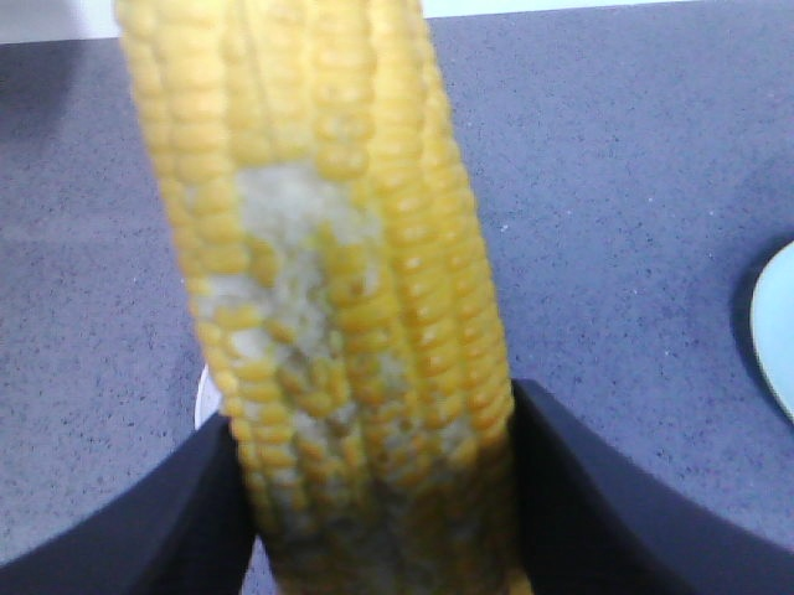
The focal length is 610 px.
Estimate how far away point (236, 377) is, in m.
0.099
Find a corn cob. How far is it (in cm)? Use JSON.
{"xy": [320, 207], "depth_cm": 8.9}
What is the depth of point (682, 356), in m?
0.436
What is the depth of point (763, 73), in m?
0.574
